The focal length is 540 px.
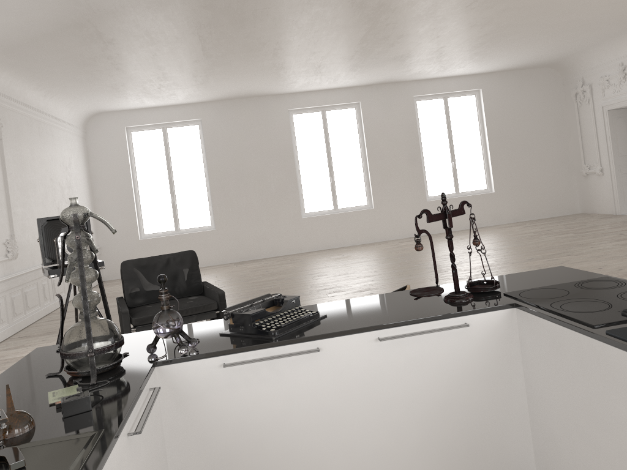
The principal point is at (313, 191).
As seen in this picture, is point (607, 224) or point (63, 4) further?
point (607, 224)

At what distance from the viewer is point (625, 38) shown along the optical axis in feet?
37.0

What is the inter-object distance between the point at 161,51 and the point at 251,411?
707 centimetres

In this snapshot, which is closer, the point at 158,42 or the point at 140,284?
the point at 140,284

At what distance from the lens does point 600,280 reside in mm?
2404

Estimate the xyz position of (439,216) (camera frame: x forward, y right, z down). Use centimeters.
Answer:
(239, 56, 11)

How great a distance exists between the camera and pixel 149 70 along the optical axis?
30.0ft

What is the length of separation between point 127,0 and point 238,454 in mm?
5378

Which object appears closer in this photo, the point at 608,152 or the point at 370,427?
the point at 370,427

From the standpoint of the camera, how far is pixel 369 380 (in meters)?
2.15

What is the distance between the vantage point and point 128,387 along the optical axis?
1.78 metres

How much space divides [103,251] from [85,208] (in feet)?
36.6

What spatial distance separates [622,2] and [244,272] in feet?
26.7

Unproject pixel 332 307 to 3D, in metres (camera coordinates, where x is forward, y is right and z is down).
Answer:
(2.58, 0.09, 0.55)

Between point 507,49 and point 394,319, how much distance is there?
10.3m

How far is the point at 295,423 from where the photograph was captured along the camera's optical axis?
2.11 metres

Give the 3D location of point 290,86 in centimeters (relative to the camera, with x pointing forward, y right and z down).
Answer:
(1211, -51, -235)

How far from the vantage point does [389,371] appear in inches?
85.0

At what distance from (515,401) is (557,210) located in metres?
12.8

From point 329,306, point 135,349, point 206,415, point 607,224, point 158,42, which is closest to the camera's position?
point 206,415

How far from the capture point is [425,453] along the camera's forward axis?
7.14ft

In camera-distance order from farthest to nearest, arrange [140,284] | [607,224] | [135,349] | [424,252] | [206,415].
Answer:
[607,224]
[424,252]
[140,284]
[135,349]
[206,415]

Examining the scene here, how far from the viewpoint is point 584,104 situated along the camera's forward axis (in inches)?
520
